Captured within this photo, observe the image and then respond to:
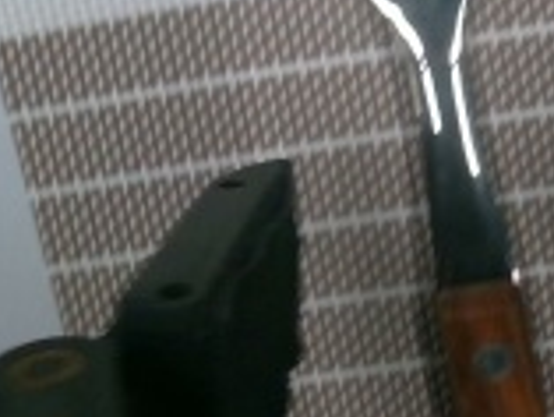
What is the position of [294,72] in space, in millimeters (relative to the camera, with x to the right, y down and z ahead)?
(3, -21, 122)

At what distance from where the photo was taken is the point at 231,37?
12.3cm

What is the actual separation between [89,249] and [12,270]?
0.046 ft

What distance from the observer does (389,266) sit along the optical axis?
12.6 centimetres

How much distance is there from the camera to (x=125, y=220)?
0.440ft

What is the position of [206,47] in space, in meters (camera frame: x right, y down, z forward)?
(-0.011, -0.025, 0.124)

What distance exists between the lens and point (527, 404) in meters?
0.119

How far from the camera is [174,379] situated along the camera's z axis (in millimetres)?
72

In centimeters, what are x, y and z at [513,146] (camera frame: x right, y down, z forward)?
(3.7, -1.0, 11.7)

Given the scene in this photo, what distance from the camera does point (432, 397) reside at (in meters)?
0.130

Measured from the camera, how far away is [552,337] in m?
0.123

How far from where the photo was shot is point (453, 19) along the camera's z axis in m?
0.114

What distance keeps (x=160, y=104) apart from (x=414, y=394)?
0.209ft

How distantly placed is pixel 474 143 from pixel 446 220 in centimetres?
1.3

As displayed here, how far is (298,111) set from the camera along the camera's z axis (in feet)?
0.405

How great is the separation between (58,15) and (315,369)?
0.070m

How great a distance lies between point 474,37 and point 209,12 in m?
0.041
